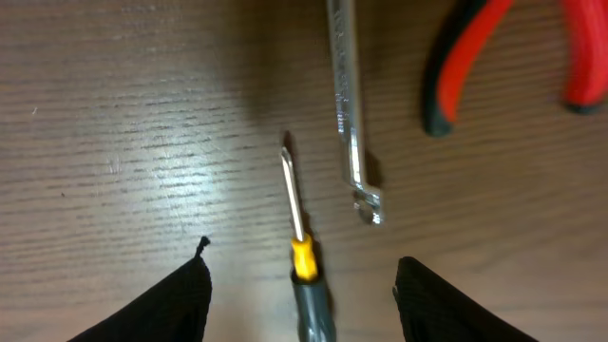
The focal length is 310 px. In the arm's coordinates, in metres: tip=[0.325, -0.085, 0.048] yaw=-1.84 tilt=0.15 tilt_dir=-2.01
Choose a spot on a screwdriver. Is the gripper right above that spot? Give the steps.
Screwdriver: pixel (315, 321)
Spot straight below the gripper: (283, 186)
Offset right in the picture ≈ 0.016 m
Offset up in the picture ≈ -0.085 m
Picture right, in the arm's axes = (cos(yaw), sin(yaw)) = (cos(-1.84), sin(-1.84)) = (-0.266, -0.964)
Picture up, in the arm's axes = (-sin(yaw), cos(yaw)) = (0.964, -0.266)
Move = offset right · picture right + offset up · picture up = 0.016 · (-0.266, -0.964) + (-0.085) · (0.964, -0.266) = (-0.086, 0.007) m
Target = tip + move = (0.325, -0.085) + (-0.086, 0.007) = (0.239, -0.078) m
Distance to move = √((-0.086)² + 0.007²) = 0.086 m
Lined up (within 0.02 m)? 0.086 ≥ 0.02, so no
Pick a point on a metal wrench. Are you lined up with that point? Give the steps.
Metal wrench: pixel (368, 209)
Spot straight below the gripper: (283, 186)
Offset right in the picture ≈ 0.041 m
Offset up in the picture ≈ -0.012 m
Picture right, in the arm's axes = (cos(yaw), sin(yaw)) = (cos(-1.84), sin(-1.84)) = (-0.266, -0.964)
Picture up, in the arm's axes = (-sin(yaw), cos(yaw)) = (0.964, -0.266)
Move = offset right · picture right + offset up · picture up = 0.041 · (-0.266, -0.964) + (-0.012) · (0.964, -0.266) = (-0.022, -0.036) m
Target = tip + move = (0.325, -0.085) + (-0.022, -0.036) = (0.303, -0.121) m
Distance to move = √((-0.022)² + (-0.036)²) = 0.042 m
Lined up (within 0.02 m)? 0.042 ≥ 0.02, so no
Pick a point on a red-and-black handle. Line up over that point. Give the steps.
Red-and-black handle: pixel (480, 13)
Spot straight below the gripper: (283, 186)
Offset right in the picture ≈ 0.074 m
Offset up in the picture ≈ 0.075 m
Picture right, in the arm's axes = (cos(yaw), sin(yaw)) = (cos(-1.84), sin(-1.84)) = (-0.266, -0.964)
Picture up, in the arm's axes = (-sin(yaw), cos(yaw)) = (0.964, -0.266)
Move = offset right · picture right + offset up · picture up = 0.074 · (-0.266, -0.964) + 0.075 · (0.964, -0.266) = (0.053, -0.091) m
Target = tip + move = (0.325, -0.085) + (0.053, -0.091) = (0.378, -0.176) m
Distance to move = √(0.053² + (-0.091)²) = 0.105 m
Already lined up (within 0.02 m)? 0.105 ≥ 0.02, so no
